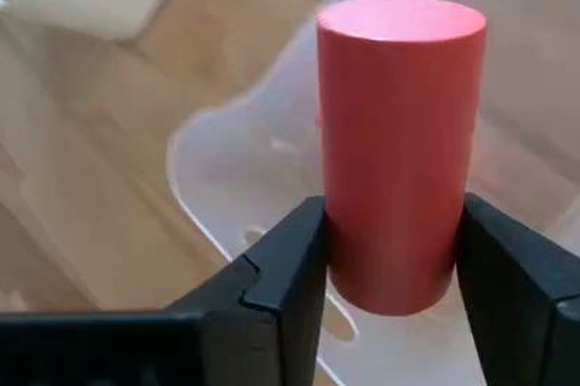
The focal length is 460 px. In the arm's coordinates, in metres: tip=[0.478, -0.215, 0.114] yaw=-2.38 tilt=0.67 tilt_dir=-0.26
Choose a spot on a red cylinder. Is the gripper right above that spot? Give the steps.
Red cylinder: pixel (399, 42)
Where the gripper would land: (391, 214)
Offset right in the picture ~ 0.014 m
Offset up in the picture ~ 0.025 m
Picture right, in the arm's axes = (cos(yaw), sin(yaw)) = (cos(-2.38), sin(-2.38)) = (-0.724, -0.690)
Picture up, in the arm's axes = (-sin(yaw), cos(yaw)) = (0.690, -0.724)
Move = offset right * picture right + offset up * picture up = 0.014 * (-0.724, -0.690) + 0.025 * (0.690, -0.724) = (0.007, -0.028) m
Goal = tip + move = (0.478, -0.215) + (0.007, -0.028) = (0.485, -0.243) m
Distance to move = sqrt(0.007**2 + (-0.028)**2) = 0.029 m
Lined up (within 0.02 m)? 0.029 >= 0.02, so no
